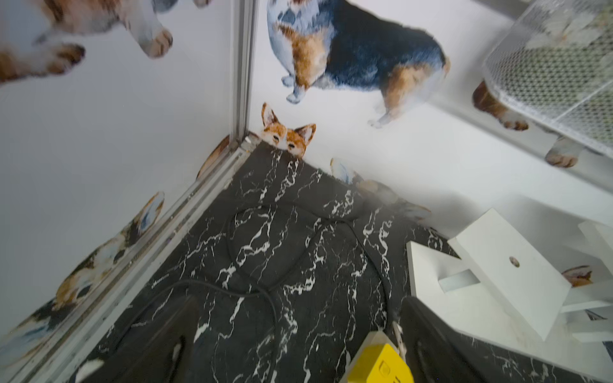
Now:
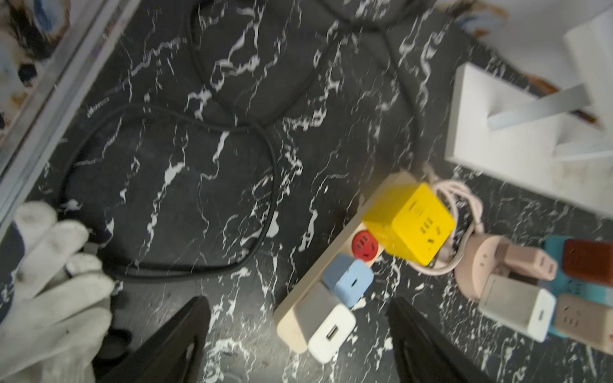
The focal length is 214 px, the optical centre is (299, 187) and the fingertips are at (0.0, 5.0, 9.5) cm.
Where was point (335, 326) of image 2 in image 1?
out of view
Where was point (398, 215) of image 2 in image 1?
[370, 375]
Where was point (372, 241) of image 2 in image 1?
out of view
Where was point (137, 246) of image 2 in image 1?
out of view
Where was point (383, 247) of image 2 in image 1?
out of view
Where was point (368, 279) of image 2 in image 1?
out of view
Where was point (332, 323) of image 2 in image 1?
out of view
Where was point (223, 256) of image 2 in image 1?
out of view
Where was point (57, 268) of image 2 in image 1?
out of view
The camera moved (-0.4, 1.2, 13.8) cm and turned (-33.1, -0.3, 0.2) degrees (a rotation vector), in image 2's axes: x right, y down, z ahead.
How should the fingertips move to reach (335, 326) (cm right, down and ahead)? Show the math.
Same point in image 1: out of view, so can't triangulate
Depth ≈ 19.4 cm
Right of the camera ≈ 3.3 cm
Down from the camera ≈ 11.8 cm
Offset = (right, down, depth) − fingertips = (3.3, 11.8, 19.4) − (0.0, 5.0, 9.5) = (3.3, 6.8, 9.9) cm
Between the fingers? no
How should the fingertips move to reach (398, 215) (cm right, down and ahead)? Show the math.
Same point in image 1: (370, 375)
Lens distortion: small, but non-square pixels can throw off triangulation
Depth ≈ 20.9 cm
Right of the camera = (x − centre x) × depth / focal length = (398 − 299) × 20.9 / 214 = 9.7 cm
Down from the camera = (y − centre y) × depth / focal length = (215 − 187) × 20.9 / 214 = 2.7 cm
Offset = (right, down, depth) − fingertips = (9.7, 2.7, 20.9) − (0.0, 5.0, 9.5) = (9.7, -2.3, 11.4) cm
Between the fingers? no
